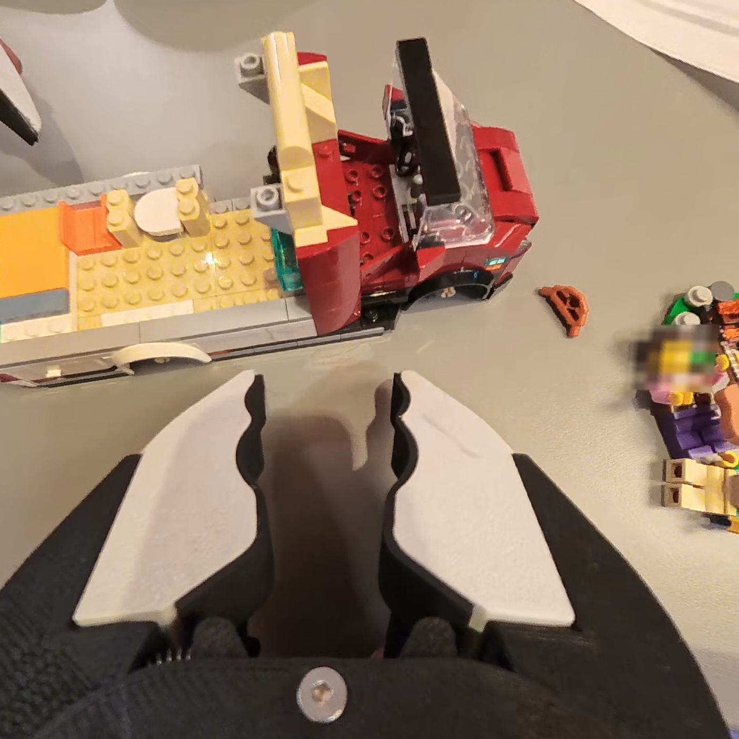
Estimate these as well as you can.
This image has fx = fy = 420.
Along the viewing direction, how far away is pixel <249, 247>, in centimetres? 14.8 cm
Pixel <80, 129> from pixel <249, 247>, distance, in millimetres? 114 mm
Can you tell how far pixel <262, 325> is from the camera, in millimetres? 134 mm
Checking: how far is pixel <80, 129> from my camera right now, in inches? 7.3 in
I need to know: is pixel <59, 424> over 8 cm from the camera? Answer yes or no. yes
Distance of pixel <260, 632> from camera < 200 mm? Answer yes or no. yes
